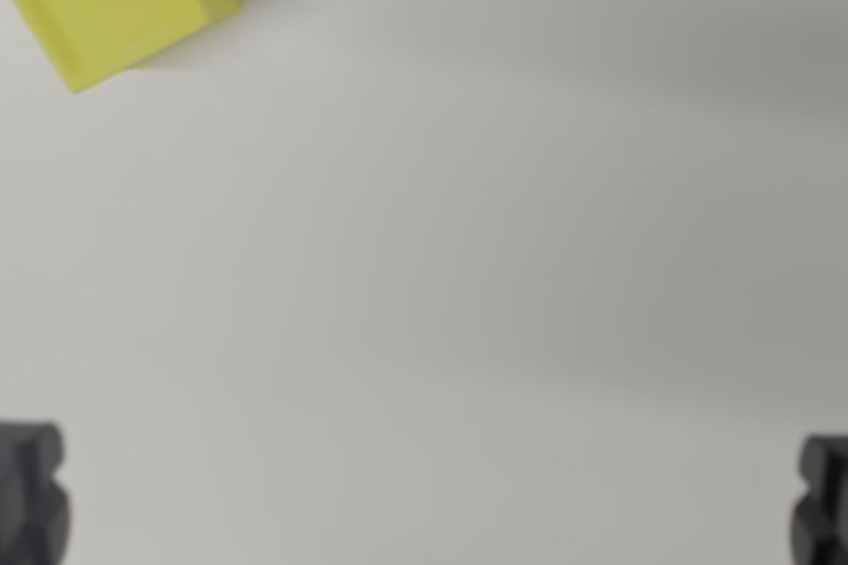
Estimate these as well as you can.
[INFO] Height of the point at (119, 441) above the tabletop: 0.0 cm
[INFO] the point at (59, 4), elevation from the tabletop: 5.0 cm
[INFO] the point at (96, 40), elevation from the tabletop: 5.1 cm
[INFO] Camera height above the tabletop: 36.4 cm
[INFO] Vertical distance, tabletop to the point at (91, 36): 5.1 cm
